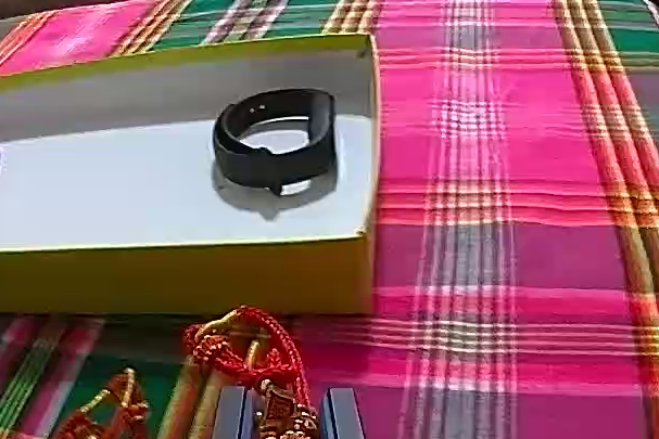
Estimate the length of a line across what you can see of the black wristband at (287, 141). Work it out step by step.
Actual size ≈ 5.1 cm
Endpoints: (214, 143), (333, 140)
Size in the image = √((333 − 214)² + (143 − 140)²) = 119 px
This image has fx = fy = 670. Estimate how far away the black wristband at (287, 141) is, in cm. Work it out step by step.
Depth = focal length × actual size / size in the image = 670 × 5.1 / 119 = 28.7 cm
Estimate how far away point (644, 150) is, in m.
0.257
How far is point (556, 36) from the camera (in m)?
0.347
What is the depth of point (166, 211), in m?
0.271
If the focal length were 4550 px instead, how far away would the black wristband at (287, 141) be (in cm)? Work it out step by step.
Depth = focal length × actual size / size in the image = 4550 × 5.1 / 119 = 195.0 cm
